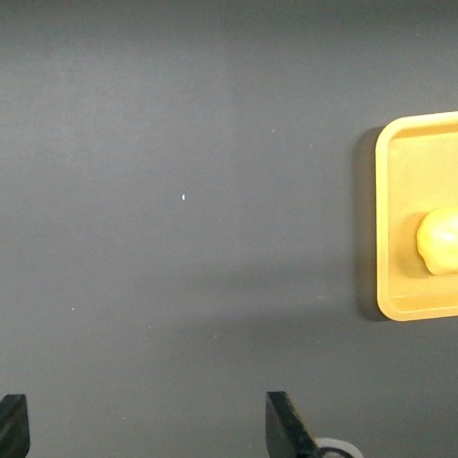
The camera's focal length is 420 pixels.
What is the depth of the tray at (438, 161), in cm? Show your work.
Real size ≈ 26.4 cm
Edge pixels: (446, 113), (446, 316)
Apparent size = 316 − 113 = 203 px
Distance = focal length × real size ÷ apparent size = 420 × 26.4 ÷ 203 = 54.6 cm
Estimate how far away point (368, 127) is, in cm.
53.4
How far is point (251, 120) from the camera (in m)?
0.53
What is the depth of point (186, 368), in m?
0.60
